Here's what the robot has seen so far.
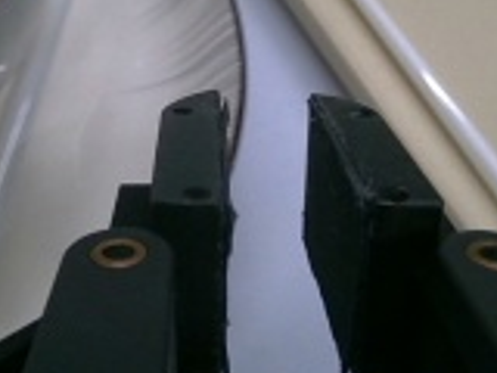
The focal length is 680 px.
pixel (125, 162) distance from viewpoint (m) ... 0.158
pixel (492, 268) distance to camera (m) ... 0.072
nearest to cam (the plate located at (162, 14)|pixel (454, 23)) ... plate located at (162, 14)
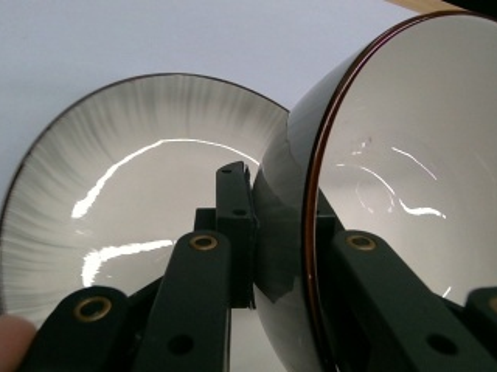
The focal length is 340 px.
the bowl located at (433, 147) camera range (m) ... 0.161
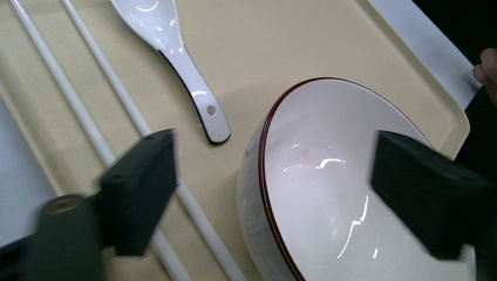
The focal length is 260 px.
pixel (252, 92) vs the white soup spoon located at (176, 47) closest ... white soup spoon located at (176, 47)
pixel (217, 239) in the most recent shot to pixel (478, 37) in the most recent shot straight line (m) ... 0.544
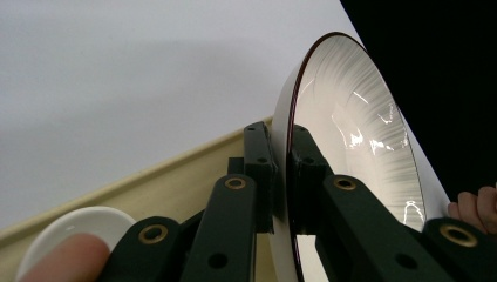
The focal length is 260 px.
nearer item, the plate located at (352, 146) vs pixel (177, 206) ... pixel (177, 206)
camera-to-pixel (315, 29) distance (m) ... 0.330
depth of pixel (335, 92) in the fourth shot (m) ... 0.175
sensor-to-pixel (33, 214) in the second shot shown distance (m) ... 0.124
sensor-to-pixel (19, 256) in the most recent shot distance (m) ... 0.094
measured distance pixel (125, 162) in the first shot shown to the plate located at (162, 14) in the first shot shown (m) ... 0.040
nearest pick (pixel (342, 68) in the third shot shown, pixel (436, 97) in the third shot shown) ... pixel (342, 68) in the third shot shown
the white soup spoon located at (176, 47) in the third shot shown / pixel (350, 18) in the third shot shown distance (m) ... 0.244
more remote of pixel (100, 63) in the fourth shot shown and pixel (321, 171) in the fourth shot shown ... pixel (100, 63) in the fourth shot shown
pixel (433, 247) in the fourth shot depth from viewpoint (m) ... 0.056
